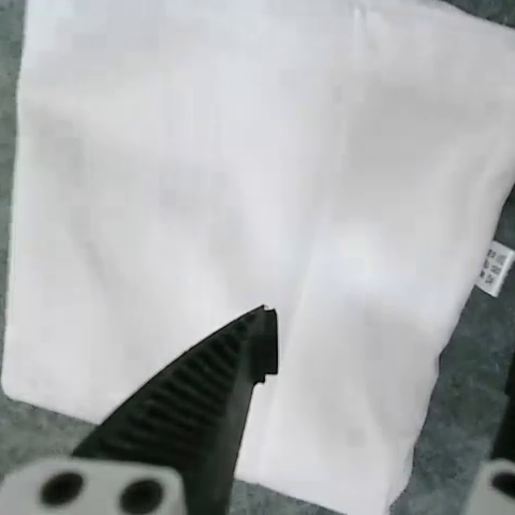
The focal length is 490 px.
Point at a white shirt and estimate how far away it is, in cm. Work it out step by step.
Position in the image: (260, 182)
Endpoints: (17, 133), (473, 285)
Size in pixels = sqrt((473 - 17)^2 + (285 - 133)^2) = 481 px
Real size: about 16.7 cm
Distance from the camera = focal length * real size / size in pixels = 490 * 16.7 / 481 = 17.0 cm
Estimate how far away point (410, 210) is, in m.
0.161
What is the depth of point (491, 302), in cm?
16.3
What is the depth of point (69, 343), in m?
0.193
